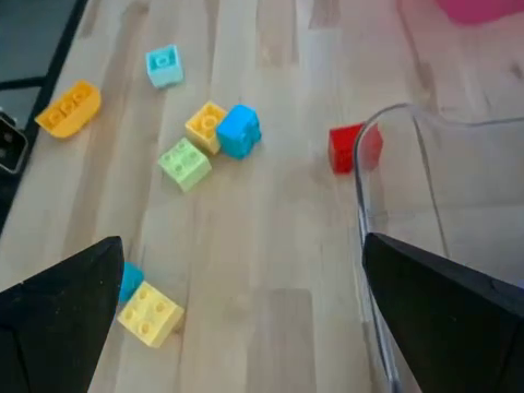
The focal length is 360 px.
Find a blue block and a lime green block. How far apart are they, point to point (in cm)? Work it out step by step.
Blue block: at (238, 132), depth ~ 28.2 cm
Lime green block: at (185, 164), depth ~ 29.2 cm
Offset in the image plane ~ 4.9 cm
Depth offset = 29.2 - 28.2 = 1.0 cm
Total distance = sqrt(offset in the image plane**2 + depth offset**2) = sqrt(4.9**2 + 1.0**2) = 5.0 cm
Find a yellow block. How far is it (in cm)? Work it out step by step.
Position in the image: (151, 314)
Opposite edges: (130, 300), (171, 331)
Span in pixels = sqrt((171 - 130)**2 + (331 - 300)**2) = 51 px
Actual span ~ 3.5 cm
Depth = focal length * actual span / span in pixels = 360 * 3.5 / 51 = 24.7 cm
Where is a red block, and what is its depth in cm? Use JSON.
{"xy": [343, 135], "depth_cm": 25.8}
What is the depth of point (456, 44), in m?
0.311
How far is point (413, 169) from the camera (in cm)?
26.7
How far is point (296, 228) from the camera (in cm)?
26.6
